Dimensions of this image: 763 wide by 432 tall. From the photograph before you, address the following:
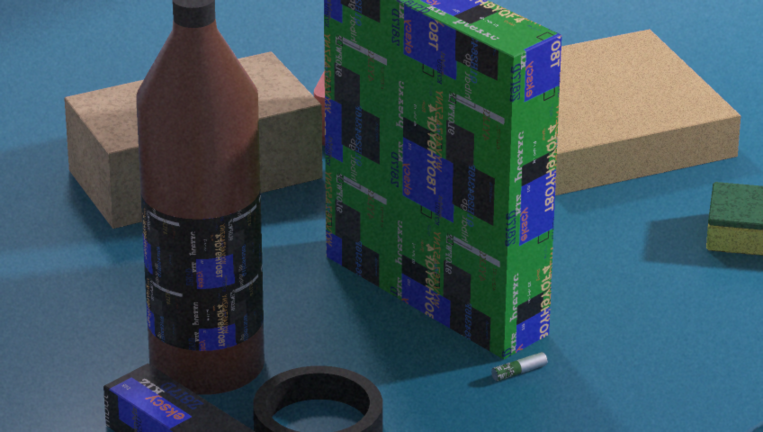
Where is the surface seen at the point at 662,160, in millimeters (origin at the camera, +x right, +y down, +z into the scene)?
(239, -47, 2324)

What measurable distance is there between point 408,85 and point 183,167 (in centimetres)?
20.3

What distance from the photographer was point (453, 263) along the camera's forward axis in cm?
209.4

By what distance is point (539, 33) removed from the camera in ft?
6.51

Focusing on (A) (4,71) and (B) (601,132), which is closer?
(B) (601,132)

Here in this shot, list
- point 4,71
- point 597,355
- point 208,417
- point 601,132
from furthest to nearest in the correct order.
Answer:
1. point 4,71
2. point 601,132
3. point 597,355
4. point 208,417

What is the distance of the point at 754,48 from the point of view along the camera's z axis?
252.4cm

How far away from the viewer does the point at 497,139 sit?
2.00 m

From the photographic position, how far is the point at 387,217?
213.4 centimetres

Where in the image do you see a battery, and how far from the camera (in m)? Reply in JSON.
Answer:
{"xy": [519, 366], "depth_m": 2.069}

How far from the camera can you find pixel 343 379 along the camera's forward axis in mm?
2031

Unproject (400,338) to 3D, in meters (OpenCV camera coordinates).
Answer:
(0.015, 0.095, 2.116)

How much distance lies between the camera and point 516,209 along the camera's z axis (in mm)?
2026

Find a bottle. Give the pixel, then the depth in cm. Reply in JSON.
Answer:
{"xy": [201, 208], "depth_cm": 196.6}

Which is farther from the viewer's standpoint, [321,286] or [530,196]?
[321,286]

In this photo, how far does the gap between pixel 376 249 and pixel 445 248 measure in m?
0.09

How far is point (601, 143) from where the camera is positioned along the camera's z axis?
90.17 inches

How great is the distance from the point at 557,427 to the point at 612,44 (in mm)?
530

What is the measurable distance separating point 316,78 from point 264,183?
8.03 inches
